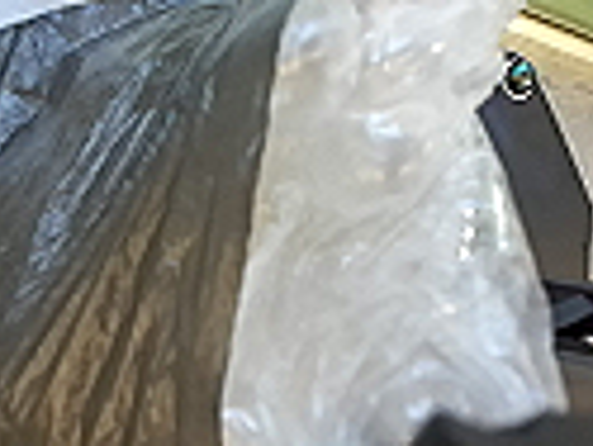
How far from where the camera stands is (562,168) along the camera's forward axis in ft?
1.90

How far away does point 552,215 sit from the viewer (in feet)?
1.83

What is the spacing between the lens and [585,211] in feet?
1.91

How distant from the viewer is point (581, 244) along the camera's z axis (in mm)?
566

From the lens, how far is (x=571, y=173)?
58.4 centimetres

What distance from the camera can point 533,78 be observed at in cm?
57.9
